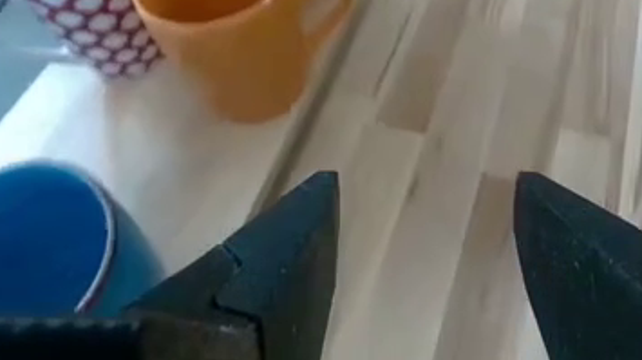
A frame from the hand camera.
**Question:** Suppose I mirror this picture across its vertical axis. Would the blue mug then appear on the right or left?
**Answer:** right

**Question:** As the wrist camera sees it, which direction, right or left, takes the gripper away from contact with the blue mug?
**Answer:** right

